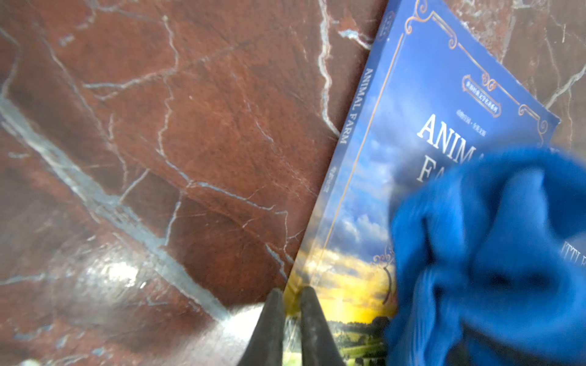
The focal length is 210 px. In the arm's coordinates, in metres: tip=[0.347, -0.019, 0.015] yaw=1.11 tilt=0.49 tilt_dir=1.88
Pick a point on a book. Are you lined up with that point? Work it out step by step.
Book: at (440, 107)
Spot straight below the gripper: (291, 296)
Error right in the image ≈ 0.087 m
Error up in the image ≈ 0.084 m
Image right, in the arm's axes = (cos(yaw), sin(yaw)) = (cos(1.11), sin(1.11)) = (0.445, 0.896)
Image up, in the arm's axes = (-sin(yaw), cos(yaw)) = (-0.896, 0.445)
Move = error right × image right + error up × image up = 0.087 × (0.445, 0.896) + 0.084 × (-0.896, 0.445) = (-0.037, 0.115) m
Goal = tip + move = (0.347, -0.019) + (-0.037, 0.115) = (0.310, 0.096) m
Length of the move = √((-0.037)² + 0.115²) = 0.121 m
Lined up (within 0.02 m)? 0.121 ≥ 0.02, so no
